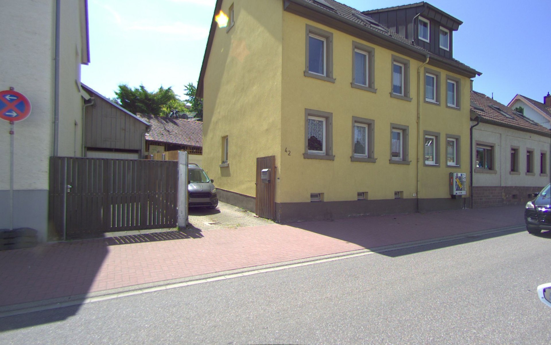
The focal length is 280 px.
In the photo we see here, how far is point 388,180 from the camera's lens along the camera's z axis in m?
11.8

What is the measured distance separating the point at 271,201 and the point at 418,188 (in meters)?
7.46

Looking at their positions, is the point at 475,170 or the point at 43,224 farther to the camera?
the point at 475,170

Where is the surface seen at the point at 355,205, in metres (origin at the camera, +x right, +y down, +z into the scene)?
(2.94, 1.10, 10.60)

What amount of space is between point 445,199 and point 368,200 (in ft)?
17.8

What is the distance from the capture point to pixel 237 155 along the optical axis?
1178 cm

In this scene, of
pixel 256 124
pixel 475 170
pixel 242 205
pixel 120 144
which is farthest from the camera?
pixel 475 170

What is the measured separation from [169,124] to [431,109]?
54.1 feet

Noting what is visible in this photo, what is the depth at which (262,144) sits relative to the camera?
32.6 ft

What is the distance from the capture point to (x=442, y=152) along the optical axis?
44.9 feet

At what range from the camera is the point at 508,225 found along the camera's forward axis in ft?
32.1

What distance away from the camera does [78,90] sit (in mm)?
12143

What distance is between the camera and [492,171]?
16.2 meters

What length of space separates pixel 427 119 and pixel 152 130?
16.0 metres

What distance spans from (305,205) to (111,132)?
418 inches

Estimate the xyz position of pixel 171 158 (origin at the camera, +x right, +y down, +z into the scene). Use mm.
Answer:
(-3126, -454, 8332)

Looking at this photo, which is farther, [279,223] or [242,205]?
[242,205]

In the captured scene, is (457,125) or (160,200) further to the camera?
(457,125)

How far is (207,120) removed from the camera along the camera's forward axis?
1536cm

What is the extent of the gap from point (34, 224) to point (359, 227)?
7948mm

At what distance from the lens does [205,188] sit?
10.5m

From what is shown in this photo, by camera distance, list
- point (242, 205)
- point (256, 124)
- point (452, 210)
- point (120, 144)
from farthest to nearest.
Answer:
point (120, 144) > point (452, 210) > point (242, 205) > point (256, 124)

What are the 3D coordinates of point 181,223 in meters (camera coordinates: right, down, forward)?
(-2.58, 1.25, 7.58)
